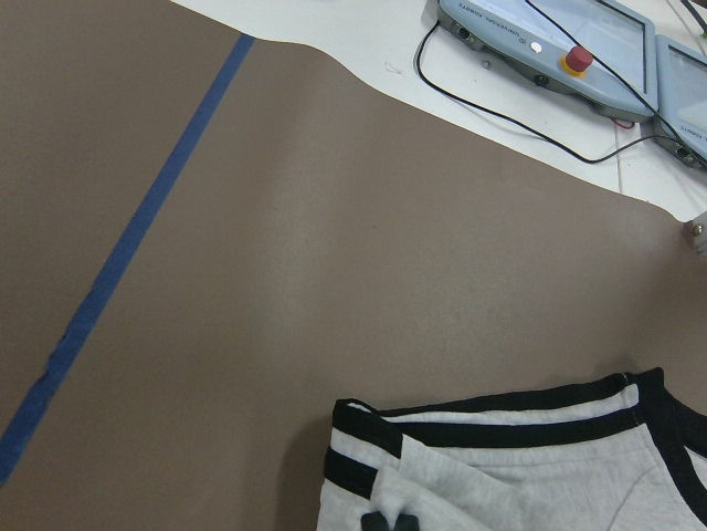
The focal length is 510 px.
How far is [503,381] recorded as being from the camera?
0.290 meters

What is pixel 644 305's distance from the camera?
0.353 metres

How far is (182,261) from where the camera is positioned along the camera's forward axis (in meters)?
0.264

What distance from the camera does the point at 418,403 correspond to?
0.267 meters

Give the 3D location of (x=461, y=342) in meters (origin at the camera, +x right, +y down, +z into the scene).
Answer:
(0.061, 0.042, 0.293)

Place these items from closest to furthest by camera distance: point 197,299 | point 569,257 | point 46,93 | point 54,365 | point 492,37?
point 54,365 → point 197,299 → point 46,93 → point 569,257 → point 492,37

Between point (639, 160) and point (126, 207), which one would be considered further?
point (639, 160)

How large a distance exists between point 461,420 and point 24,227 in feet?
0.780

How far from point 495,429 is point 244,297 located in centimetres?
14.9

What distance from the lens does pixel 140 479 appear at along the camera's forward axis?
213mm

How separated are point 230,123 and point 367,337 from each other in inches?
6.16

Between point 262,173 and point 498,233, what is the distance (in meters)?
0.159

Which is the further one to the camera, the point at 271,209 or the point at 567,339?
the point at 567,339

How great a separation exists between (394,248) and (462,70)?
370 millimetres

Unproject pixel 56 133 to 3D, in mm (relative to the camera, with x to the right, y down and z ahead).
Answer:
(-160, -73, 276)

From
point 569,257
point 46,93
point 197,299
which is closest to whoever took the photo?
point 197,299

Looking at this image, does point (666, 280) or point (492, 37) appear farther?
point (492, 37)

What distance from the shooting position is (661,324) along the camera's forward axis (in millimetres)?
350

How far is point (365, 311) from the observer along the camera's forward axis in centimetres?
28.3

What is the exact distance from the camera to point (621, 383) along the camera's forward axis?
0.315 m

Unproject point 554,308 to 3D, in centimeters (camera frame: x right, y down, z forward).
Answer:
(12.7, 2.5, 32.7)

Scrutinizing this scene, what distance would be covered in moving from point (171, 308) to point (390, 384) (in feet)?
0.382

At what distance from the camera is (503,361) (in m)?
0.296
